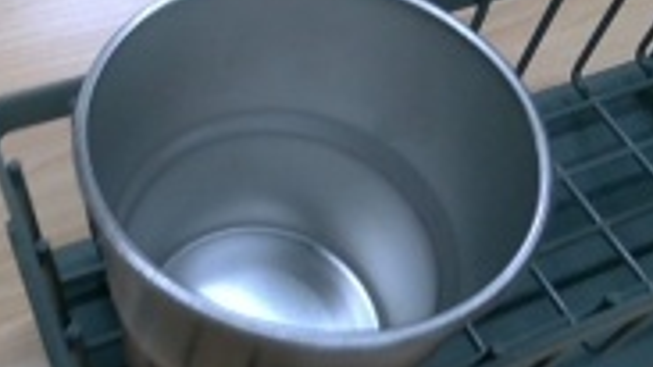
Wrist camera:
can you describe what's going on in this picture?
a shiny metal cup is standing in a dark wire rack, seen from above so you can look right down into it. the rack is on a light wood-look surface. the picture is a bit blurry.
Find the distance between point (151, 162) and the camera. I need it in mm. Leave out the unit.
162
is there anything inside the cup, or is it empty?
it looks empty
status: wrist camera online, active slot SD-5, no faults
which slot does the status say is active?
the active slot is SD-5.
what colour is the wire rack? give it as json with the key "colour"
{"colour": "dark green"}
